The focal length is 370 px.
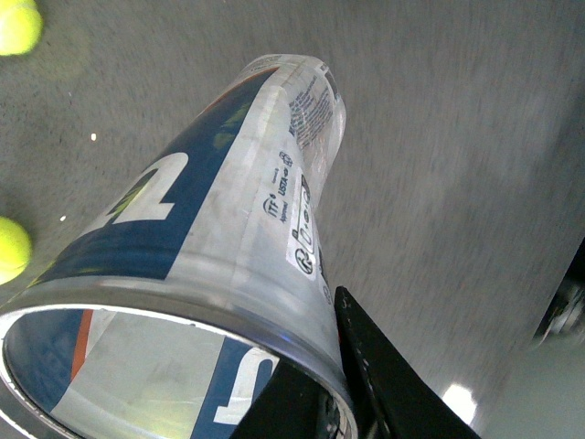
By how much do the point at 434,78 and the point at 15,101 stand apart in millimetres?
404

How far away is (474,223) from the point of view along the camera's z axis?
306 mm

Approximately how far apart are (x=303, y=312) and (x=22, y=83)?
43.1 centimetres

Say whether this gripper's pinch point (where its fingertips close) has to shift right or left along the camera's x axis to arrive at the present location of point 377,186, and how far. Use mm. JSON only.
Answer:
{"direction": "right", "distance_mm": 65}

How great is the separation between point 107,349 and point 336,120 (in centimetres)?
14.5

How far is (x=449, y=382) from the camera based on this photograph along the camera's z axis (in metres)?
0.32

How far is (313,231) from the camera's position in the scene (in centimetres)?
8.9

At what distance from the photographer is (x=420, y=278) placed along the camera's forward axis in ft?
1.03

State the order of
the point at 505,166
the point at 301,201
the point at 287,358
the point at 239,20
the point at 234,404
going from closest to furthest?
the point at 287,358 < the point at 301,201 < the point at 234,404 < the point at 505,166 < the point at 239,20

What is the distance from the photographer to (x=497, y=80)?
0.966 feet

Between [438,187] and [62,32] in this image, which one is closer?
[438,187]

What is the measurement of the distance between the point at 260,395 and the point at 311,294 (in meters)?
0.02

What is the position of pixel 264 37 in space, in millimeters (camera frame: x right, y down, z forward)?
(-24, -165, 318)

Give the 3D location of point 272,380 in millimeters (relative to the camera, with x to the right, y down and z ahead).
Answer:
(-3, 28, 65)

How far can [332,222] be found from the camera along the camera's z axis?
1.054 ft

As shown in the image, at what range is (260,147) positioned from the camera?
9.5 centimetres

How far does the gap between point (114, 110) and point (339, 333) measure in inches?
13.82

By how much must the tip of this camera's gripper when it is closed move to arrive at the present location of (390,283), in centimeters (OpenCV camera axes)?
(7.7, 2.9, 21.7)

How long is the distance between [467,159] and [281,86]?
0.22 metres

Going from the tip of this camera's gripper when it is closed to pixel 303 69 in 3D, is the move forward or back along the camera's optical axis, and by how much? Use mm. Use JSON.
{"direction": "forward", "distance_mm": 69}

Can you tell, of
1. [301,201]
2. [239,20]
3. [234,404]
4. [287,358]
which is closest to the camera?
[287,358]

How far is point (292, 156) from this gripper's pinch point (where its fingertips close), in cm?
4.2

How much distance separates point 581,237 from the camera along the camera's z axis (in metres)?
0.29

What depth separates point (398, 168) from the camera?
0.31m

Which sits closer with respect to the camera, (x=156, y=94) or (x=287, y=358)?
(x=287, y=358)

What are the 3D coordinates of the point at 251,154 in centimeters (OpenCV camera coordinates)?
(-1.0, -1.8, 9.1)

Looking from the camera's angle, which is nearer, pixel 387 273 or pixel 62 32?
pixel 387 273
